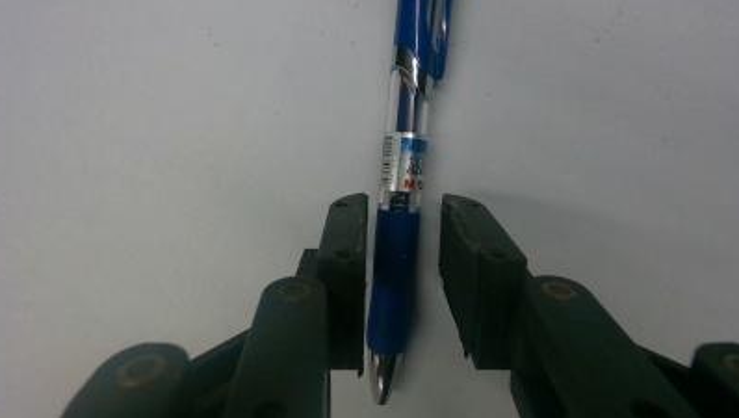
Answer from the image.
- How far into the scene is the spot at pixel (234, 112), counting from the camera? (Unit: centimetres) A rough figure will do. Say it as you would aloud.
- thirteen centimetres
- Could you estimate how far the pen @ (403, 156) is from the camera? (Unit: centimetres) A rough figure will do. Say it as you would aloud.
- eleven centimetres
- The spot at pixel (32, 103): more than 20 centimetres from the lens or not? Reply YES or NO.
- NO
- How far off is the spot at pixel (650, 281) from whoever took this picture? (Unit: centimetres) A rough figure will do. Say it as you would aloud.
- ten centimetres
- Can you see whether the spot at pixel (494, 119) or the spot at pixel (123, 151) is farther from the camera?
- the spot at pixel (123, 151)
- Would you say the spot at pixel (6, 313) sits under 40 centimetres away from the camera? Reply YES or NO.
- YES
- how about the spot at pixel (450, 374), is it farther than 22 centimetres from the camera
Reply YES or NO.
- NO
